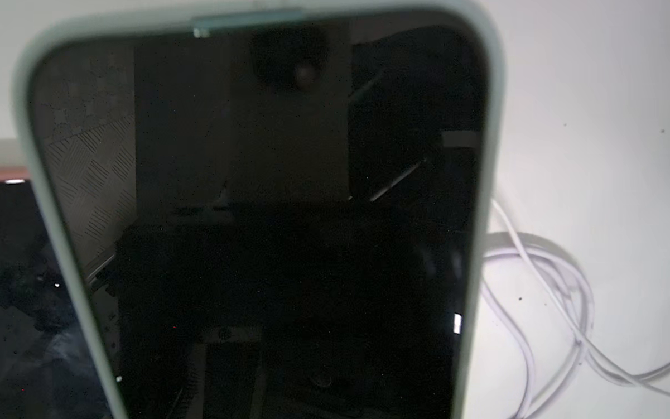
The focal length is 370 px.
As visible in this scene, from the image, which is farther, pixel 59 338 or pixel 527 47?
pixel 527 47

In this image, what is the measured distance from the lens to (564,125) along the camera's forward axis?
184 mm

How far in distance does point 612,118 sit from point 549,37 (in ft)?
0.178

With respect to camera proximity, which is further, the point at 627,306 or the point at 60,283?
the point at 627,306

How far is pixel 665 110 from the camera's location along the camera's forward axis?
201 millimetres

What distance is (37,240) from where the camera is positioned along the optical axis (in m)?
0.120

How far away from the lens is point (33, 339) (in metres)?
0.128

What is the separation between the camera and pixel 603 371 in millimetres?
257

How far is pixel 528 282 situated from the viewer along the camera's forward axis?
8.24 inches

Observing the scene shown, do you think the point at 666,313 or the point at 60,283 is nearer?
the point at 60,283

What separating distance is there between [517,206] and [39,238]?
0.664ft

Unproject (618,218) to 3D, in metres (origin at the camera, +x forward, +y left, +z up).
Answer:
(0.215, -0.148, -0.006)

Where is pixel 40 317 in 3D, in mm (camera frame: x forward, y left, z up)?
(127, 110, -38)

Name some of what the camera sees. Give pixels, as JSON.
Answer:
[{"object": "phone", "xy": [259, 281]}]

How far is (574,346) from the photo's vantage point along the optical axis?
9.46 inches

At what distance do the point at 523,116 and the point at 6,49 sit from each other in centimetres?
19.3

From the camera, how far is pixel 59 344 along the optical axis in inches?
5.16

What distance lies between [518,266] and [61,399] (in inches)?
8.63
